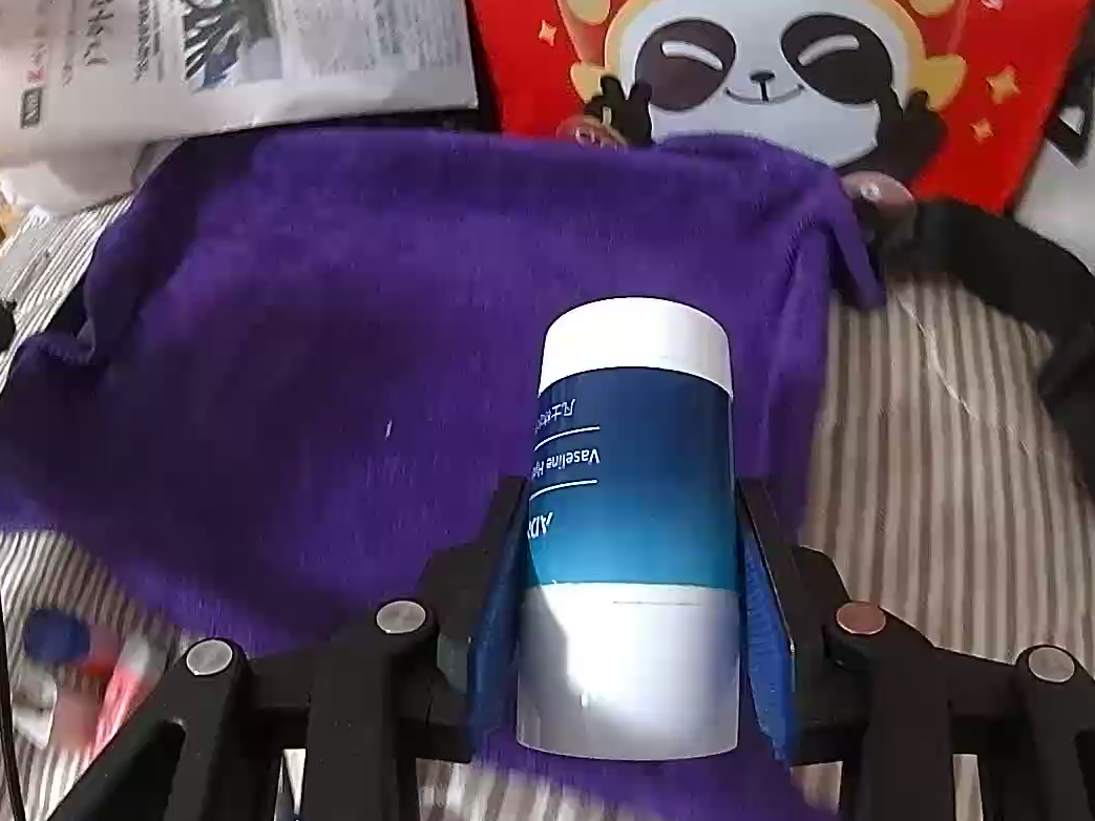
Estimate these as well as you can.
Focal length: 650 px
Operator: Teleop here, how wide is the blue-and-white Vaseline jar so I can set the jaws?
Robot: 3.2 cm
